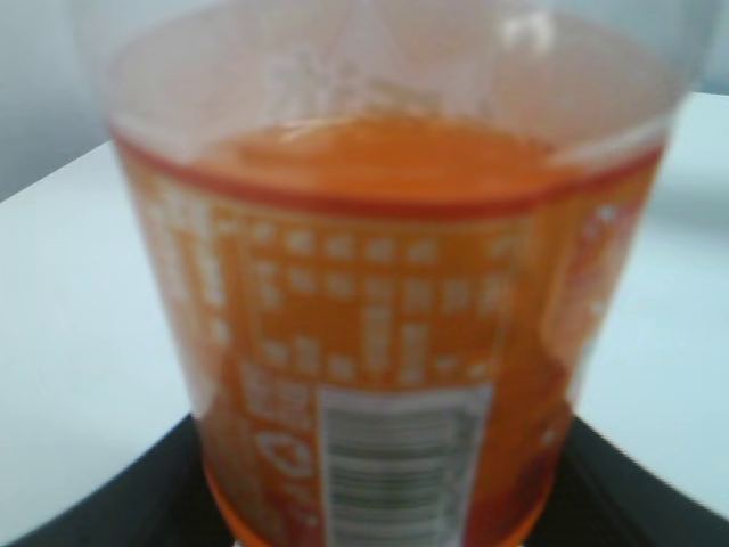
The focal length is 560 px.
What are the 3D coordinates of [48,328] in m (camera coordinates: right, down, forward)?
(-0.153, 0.036, 0.274)

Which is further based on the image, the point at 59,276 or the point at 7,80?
the point at 7,80

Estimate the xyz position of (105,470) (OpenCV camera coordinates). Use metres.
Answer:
(-0.096, 0.080, 0.210)

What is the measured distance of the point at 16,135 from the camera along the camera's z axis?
0.451 metres

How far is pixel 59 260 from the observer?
32.0 centimetres

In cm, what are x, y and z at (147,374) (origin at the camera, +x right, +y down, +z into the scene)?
(-9.5, 5.3, 24.8)

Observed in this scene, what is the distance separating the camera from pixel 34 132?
1.510 ft

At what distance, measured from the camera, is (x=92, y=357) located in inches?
10.15

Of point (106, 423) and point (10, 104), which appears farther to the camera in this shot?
point (10, 104)

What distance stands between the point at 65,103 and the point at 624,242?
441mm

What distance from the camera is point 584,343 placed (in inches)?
10.32

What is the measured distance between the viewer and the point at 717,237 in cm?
31.9

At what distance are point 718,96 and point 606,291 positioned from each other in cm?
32.1

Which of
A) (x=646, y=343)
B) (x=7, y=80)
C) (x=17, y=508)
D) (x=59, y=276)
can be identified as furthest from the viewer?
(x=7, y=80)

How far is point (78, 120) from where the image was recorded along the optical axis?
483mm

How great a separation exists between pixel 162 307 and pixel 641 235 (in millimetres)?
266

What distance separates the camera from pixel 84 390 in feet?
0.793

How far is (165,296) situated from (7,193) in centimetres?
25.5

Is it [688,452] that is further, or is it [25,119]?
[25,119]

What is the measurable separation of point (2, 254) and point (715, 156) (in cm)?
46.6

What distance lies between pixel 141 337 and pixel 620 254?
0.253 meters

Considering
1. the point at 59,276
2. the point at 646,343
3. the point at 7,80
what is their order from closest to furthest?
1. the point at 646,343
2. the point at 59,276
3. the point at 7,80

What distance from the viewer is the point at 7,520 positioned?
19.4 cm
